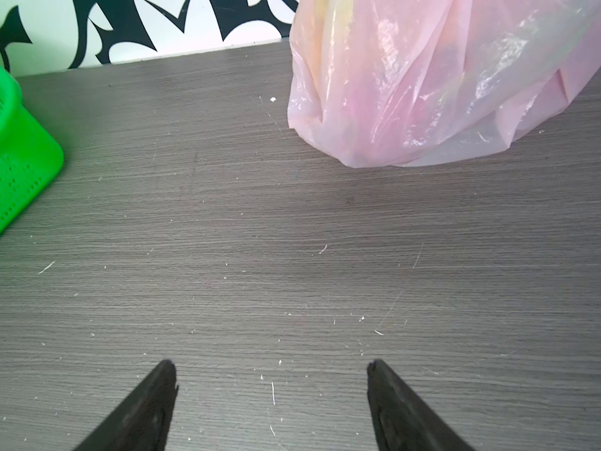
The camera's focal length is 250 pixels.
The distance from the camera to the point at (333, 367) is 23.3 cm.
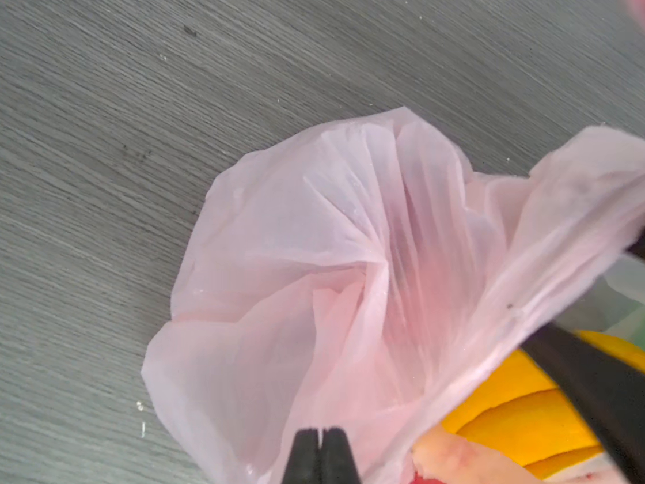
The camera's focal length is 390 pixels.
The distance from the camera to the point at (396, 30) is 28.2 cm.
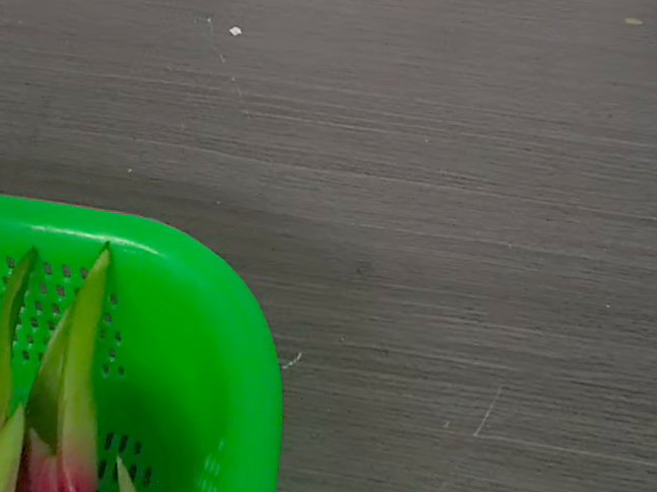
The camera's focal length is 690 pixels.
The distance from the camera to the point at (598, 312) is 38.0 cm.
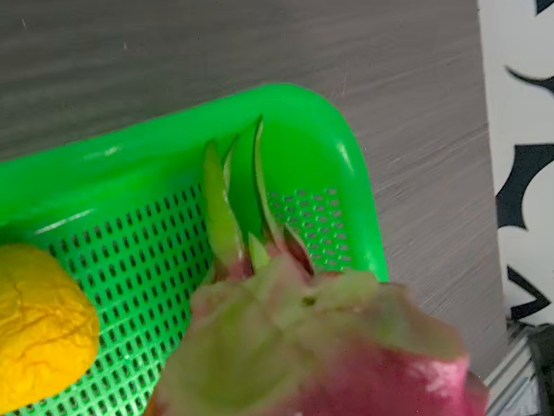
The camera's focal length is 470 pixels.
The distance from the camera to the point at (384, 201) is 45.6 cm.
